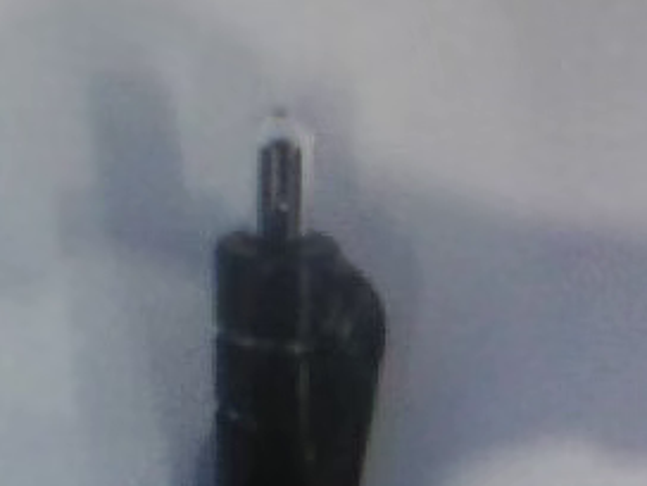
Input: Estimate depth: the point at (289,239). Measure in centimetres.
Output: 11.3 cm
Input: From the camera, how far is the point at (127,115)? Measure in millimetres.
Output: 113 mm
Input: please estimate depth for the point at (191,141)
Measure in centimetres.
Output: 11.4 cm
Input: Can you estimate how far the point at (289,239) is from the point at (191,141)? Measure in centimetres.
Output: 1.4 cm
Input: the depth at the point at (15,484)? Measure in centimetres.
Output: 12.1 cm
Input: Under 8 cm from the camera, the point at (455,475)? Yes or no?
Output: no
